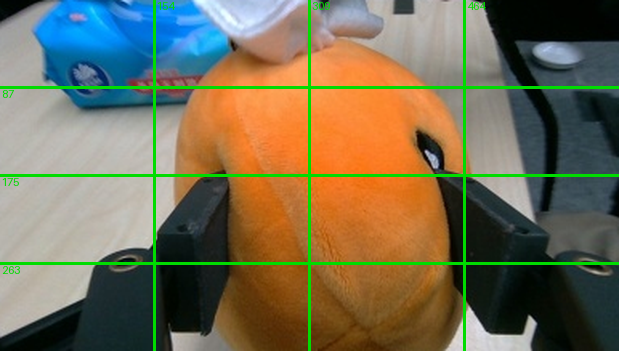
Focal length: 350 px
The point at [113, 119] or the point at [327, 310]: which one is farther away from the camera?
The point at [113, 119].
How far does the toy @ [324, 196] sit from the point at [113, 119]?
~26cm.
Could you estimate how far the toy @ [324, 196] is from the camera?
~7cm.
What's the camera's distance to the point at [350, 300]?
~7cm.
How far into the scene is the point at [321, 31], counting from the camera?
~9cm.
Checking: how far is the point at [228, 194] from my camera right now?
~8cm.
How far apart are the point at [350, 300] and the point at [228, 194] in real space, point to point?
~4cm.
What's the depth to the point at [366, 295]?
~7cm.
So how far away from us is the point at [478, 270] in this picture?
~8cm.
